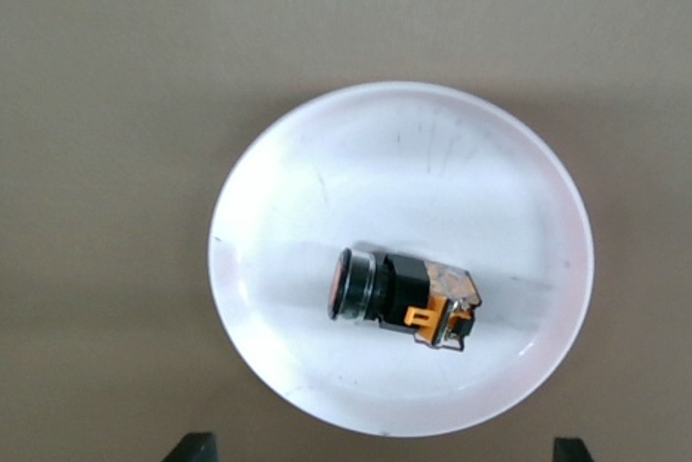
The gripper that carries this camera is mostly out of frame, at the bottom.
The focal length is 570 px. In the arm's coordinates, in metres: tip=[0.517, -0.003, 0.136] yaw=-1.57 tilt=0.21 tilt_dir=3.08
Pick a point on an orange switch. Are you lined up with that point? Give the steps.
Orange switch: pixel (399, 293)
Going straight down, the gripper lands at: (404, 301)
Gap right in the picture: about -0.002 m
Gap up in the picture: about 0.004 m
Picture right, in the arm's axes = (cos(yaw), sin(yaw)) = (cos(-1.57), sin(-1.57)) = (0.001, -1.000)
Picture up, in the arm's axes = (-sin(yaw), cos(yaw)) = (1.000, 0.001)
Move = gap right * picture right + gap up * picture up = -0.002 * (0.001, -1.000) + 0.004 * (1.000, 0.001) = (0.004, 0.002) m
New position = tip + move = (0.517, -0.003) + (0.004, 0.002) = (0.521, -0.001) m
Distance to move = sqrt(0.004^2 + 0.002^2) = 0.004 m
Lined up (within 0.02 m)? 0.004 < 0.02, so yes
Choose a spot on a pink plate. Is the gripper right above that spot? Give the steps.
Pink plate: pixel (528, 196)
Going straight down, the gripper lands at: (404, 301)
Gap right in the picture: about 0.060 m
Gap up in the picture: about 0.041 m
Picture right, in the arm's axes = (cos(yaw), sin(yaw)) = (cos(-1.57), sin(-1.57)) = (0.001, -1.000)
Picture up, in the arm's axes = (-sin(yaw), cos(yaw)) = (1.000, 0.001)
Move = gap right * picture right + gap up * picture up = 0.060 * (0.001, -1.000) + 0.041 * (1.000, 0.001) = (0.041, -0.060) m
New position = tip + move = (0.517, -0.003) + (0.041, -0.060) = (0.558, -0.063) m
Distance to move = sqrt(0.041^2 + (-0.060)^2) = 0.073 m
Lined up (within 0.02 m)? 0.073 >= 0.02, so no
